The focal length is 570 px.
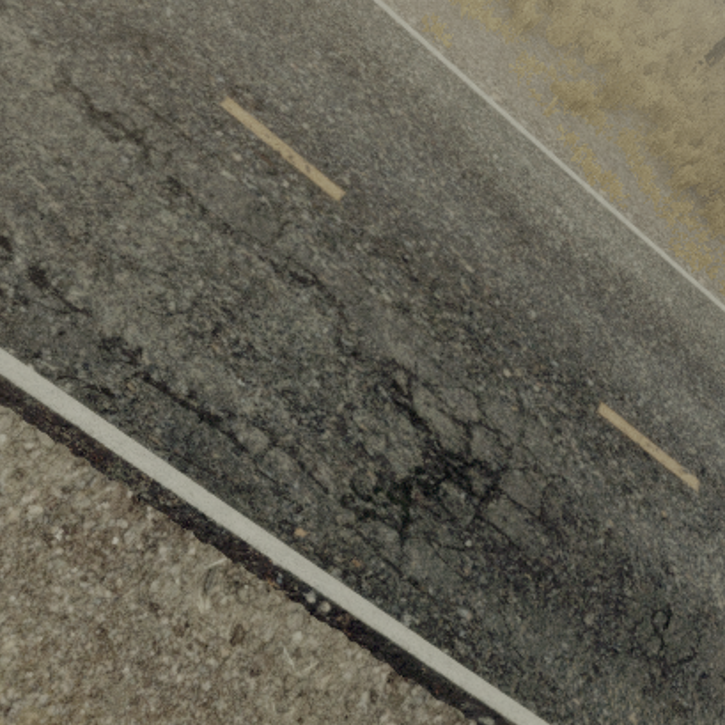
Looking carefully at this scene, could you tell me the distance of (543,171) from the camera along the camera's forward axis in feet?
28.6

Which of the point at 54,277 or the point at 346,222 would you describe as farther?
the point at 346,222

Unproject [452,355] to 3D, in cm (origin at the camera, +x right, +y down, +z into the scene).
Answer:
(99, -7, 646)

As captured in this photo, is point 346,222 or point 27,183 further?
point 346,222

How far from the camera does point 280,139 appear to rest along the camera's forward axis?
6.35 metres

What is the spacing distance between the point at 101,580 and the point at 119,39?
5.31m

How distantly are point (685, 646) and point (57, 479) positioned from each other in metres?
6.85

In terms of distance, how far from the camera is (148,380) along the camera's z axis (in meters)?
4.79

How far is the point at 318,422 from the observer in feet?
17.8

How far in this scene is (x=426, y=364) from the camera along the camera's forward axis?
20.5 ft

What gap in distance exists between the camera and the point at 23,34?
5.28 meters

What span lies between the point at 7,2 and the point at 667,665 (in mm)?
9665

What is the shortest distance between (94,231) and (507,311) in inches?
187

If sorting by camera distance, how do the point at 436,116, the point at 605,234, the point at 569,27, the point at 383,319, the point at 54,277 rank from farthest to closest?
the point at 569,27 > the point at 605,234 > the point at 436,116 > the point at 383,319 > the point at 54,277

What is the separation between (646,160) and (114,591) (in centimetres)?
1091

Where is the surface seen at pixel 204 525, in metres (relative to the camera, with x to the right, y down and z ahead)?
(-1.35, 1.38, 4.69)

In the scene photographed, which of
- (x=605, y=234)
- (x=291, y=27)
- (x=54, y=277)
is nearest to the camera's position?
(x=54, y=277)

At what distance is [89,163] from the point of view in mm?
5160

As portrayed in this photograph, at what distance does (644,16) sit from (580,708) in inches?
526

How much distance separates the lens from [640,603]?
257 inches

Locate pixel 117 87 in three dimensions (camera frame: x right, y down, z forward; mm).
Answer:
(-2476, -2763, 5573)

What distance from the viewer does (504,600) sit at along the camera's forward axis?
5743 mm

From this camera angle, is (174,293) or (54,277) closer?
(54,277)
